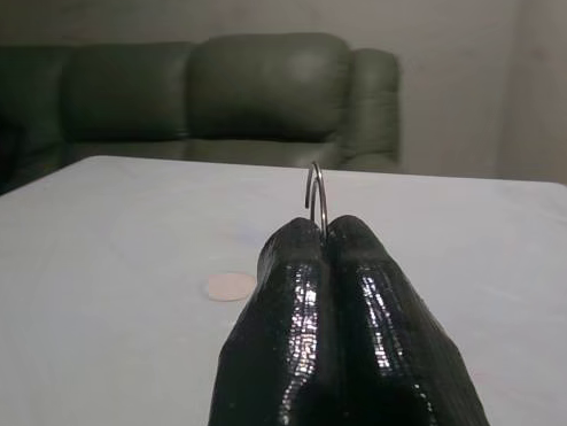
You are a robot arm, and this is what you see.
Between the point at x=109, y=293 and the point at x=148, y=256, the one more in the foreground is the point at x=109, y=293.
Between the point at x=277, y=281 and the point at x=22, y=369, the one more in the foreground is the point at x=277, y=281.
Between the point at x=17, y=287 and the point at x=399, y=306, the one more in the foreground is the point at x=399, y=306.
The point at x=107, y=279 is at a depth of 421 millimetres.
